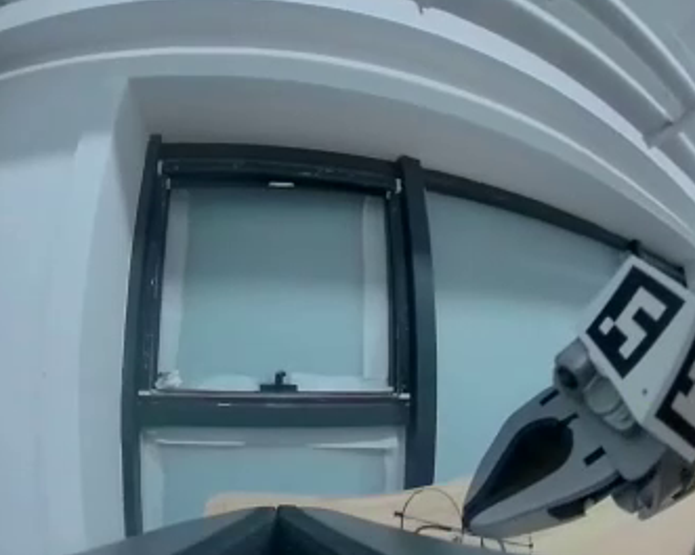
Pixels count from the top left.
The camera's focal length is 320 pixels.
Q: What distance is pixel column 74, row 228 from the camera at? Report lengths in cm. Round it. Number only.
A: 56
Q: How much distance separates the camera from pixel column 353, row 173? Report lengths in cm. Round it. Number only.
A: 117
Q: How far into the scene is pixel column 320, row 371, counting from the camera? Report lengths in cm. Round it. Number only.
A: 100
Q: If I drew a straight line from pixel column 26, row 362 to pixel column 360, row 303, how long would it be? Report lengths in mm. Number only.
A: 989
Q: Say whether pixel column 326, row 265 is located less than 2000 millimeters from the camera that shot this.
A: yes
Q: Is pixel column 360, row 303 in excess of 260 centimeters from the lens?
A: no
